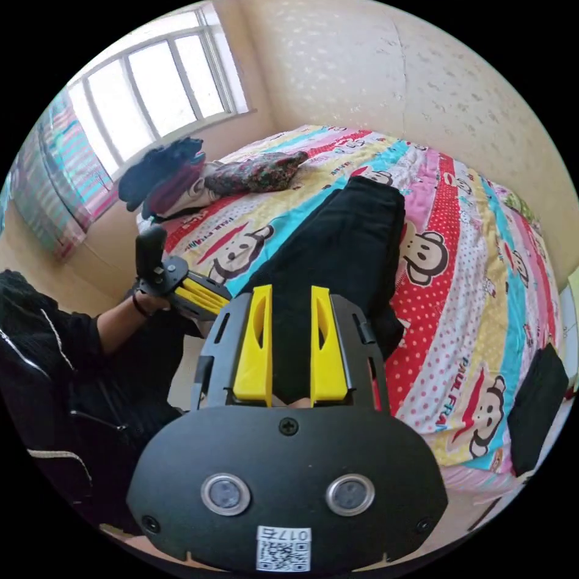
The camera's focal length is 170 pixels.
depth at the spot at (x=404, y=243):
0.341 m
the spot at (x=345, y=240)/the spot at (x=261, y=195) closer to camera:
the spot at (x=345, y=240)
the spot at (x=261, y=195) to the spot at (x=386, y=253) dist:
0.444 m
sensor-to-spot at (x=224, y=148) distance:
1.140 m
